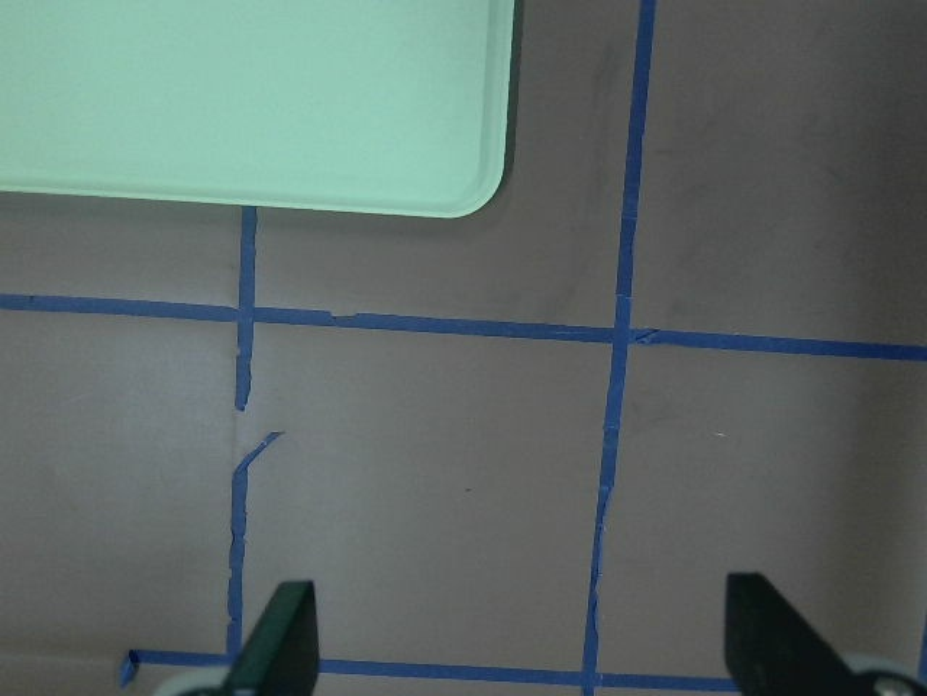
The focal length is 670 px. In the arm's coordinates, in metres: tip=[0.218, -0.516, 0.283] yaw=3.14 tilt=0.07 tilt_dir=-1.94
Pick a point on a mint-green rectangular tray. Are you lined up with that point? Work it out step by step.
Mint-green rectangular tray: pixel (329, 105)
Going straight down, the gripper lands at: (477, 424)
Error right in the image ≈ -0.086 m
Error up in the image ≈ 0.202 m
Image right, in the arm's axes = (cos(yaw), sin(yaw)) = (cos(3.14), sin(3.14)) = (-1.000, 0.002)
Image up, in the arm's axes = (-sin(yaw), cos(yaw)) = (-0.002, -1.000)
Move = error right * image right + error up * image up = -0.086 * (-1.000, 0.002) + 0.202 * (-0.002, -1.000) = (0.086, -0.202) m
Target = tip + move = (0.218, -0.516) + (0.086, -0.202) = (0.304, -0.718) m
Distance to move = sqrt(0.086^2 + (-0.202)^2) = 0.220 m
Lined up (within 0.02 m)? 0.220 >= 0.02, so no
